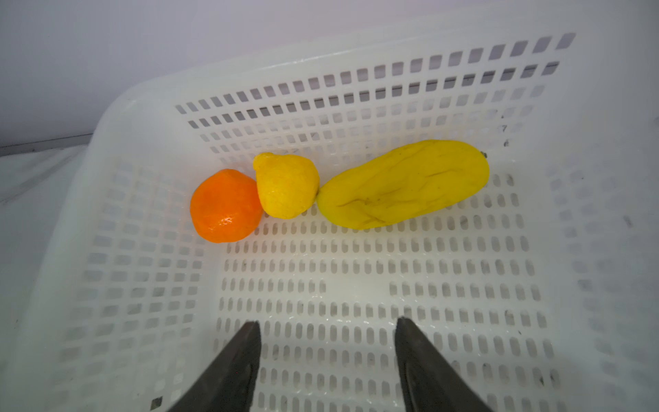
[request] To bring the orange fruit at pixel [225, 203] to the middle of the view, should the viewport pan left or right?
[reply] Left
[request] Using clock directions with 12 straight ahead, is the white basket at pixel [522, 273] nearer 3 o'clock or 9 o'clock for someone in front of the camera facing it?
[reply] 9 o'clock
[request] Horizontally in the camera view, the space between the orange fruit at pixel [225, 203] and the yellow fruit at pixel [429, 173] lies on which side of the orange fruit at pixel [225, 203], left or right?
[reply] Right
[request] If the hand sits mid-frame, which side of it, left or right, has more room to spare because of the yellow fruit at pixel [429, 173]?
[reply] Left
